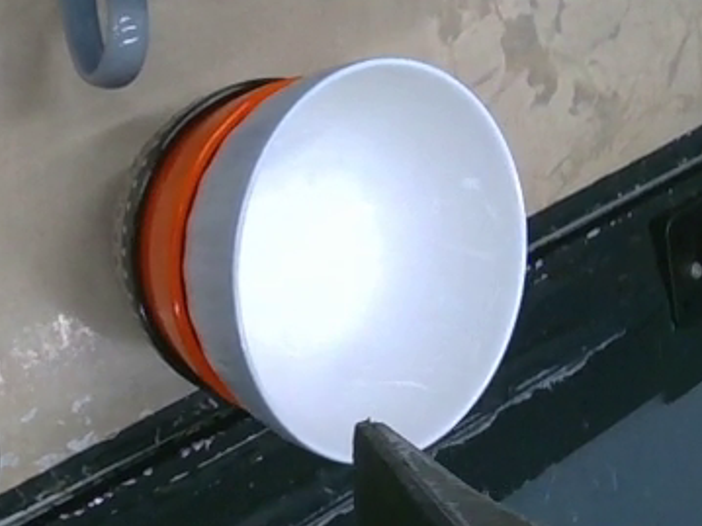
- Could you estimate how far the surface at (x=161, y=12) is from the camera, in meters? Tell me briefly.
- Estimated at 0.317 metres.
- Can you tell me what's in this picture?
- A stack of bowls with a white one on top sits on a worn beige surface beside a scuffed dark edge, with a gray handle visible nearby.
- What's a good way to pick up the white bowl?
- Grip it by the rim
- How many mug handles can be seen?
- Just one
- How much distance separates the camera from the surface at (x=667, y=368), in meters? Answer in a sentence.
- The depth is 0.529 metres.
